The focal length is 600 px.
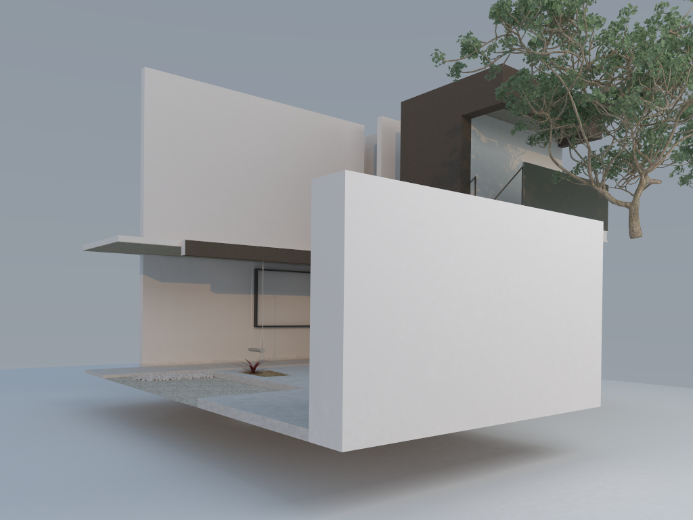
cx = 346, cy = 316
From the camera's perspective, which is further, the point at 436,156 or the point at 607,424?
the point at 436,156

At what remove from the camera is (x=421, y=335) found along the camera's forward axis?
5578 mm

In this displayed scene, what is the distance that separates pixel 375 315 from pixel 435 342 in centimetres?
80

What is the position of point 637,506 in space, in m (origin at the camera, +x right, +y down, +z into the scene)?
(2.76, 1.80, 5.66)

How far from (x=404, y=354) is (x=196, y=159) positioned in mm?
8470

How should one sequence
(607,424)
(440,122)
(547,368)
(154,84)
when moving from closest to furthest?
(547,368) → (607,424) → (154,84) → (440,122)

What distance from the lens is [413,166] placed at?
1302 centimetres

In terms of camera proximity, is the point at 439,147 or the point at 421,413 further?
the point at 439,147

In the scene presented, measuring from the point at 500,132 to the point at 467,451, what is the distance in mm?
7745

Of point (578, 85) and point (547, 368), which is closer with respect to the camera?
point (547, 368)

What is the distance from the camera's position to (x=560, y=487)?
6247 millimetres

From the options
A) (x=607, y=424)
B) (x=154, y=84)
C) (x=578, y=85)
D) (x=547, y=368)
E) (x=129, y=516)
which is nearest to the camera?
(x=129, y=516)

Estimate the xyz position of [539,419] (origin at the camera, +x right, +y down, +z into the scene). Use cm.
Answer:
(332, 177, 1026)

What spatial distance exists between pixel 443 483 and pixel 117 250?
7463mm

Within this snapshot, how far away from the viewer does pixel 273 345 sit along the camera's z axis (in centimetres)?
1345

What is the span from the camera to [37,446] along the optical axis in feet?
25.7

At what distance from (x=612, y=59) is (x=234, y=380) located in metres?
7.46

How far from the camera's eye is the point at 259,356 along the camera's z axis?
43.4 ft

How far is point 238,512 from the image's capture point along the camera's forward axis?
537cm

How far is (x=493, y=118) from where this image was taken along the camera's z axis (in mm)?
12599

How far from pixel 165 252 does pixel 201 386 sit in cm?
329

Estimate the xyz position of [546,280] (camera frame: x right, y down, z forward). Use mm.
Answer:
(2288, -410, 6835)

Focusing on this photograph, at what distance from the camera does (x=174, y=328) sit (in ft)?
39.3
